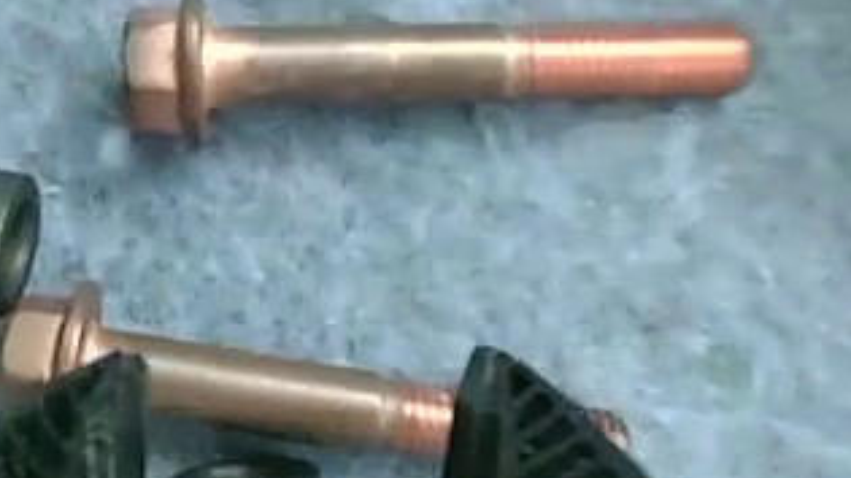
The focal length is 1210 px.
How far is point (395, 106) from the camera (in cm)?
15.4
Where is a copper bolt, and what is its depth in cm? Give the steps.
Pixel: (190, 68)
Edge pixels: (126, 69), (638, 24)
Span in the image = √((638 - 126)² + (69 - 24)²) = 514 px
True span ≈ 6.1 cm
Distance = focal length × true span / span in the image = 1210 × 6.1 / 514 = 14.4 cm
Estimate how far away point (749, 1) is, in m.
0.150
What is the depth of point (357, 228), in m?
0.153
